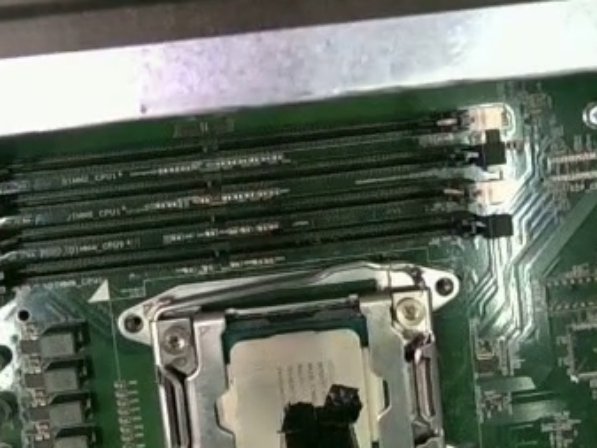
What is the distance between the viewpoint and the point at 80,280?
0.21 metres

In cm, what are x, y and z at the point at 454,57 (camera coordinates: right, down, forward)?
(1.4, -1.5, 6.1)

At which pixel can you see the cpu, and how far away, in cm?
(277, 385), 21.2 cm

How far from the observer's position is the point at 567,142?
0.714ft

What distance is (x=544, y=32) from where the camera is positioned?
6.2 centimetres

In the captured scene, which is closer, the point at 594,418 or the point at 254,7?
the point at 254,7

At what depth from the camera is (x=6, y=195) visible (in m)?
0.20

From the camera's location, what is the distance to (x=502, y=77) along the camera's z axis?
6.2 cm

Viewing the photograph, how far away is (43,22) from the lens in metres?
0.06

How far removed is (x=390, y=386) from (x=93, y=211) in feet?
0.34

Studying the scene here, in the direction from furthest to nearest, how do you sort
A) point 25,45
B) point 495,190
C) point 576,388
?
point 576,388
point 495,190
point 25,45

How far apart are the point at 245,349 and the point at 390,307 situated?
0.147 feet

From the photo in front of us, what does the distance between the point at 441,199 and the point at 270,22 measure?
161 millimetres

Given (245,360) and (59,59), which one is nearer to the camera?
(59,59)

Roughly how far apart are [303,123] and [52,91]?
0.502 ft

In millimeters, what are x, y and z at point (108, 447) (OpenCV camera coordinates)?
(-58, 68, 218)

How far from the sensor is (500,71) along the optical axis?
2.44 inches

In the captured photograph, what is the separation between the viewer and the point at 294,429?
0.482ft
